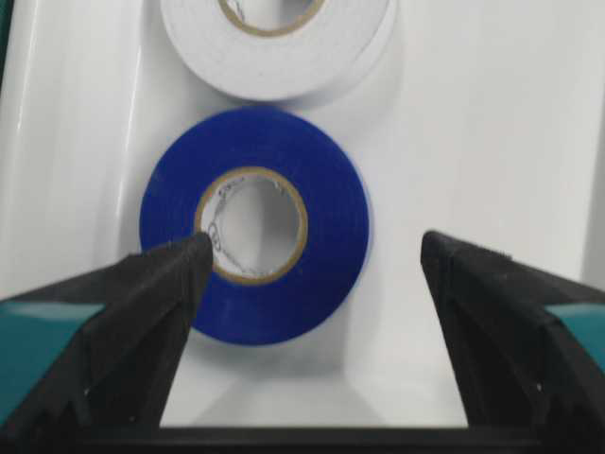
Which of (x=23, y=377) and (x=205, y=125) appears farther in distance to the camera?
(x=205, y=125)

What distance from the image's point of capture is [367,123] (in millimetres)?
201

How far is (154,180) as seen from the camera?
0.650ft

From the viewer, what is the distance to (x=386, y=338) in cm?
19.7

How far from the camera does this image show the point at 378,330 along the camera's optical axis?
0.198m

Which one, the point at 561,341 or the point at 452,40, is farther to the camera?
the point at 452,40

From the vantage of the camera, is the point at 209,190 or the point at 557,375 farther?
the point at 209,190

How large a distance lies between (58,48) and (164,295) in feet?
0.352

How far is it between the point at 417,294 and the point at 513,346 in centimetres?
9.3

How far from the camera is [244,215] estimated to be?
0.207m

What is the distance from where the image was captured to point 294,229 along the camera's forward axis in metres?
0.204

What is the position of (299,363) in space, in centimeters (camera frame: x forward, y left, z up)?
(20.2, -0.2, -4.7)

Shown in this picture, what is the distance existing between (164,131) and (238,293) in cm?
6.5

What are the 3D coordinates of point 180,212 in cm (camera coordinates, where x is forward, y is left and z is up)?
(19.8, 3.7, 0.4)

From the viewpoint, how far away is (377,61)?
7.87 inches

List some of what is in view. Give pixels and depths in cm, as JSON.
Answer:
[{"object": "white roll", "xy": [284, 75], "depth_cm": 18.3}, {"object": "blue roll", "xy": [330, 218], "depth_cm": 18.7}]

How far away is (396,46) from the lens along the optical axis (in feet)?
0.656

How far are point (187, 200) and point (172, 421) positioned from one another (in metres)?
0.078
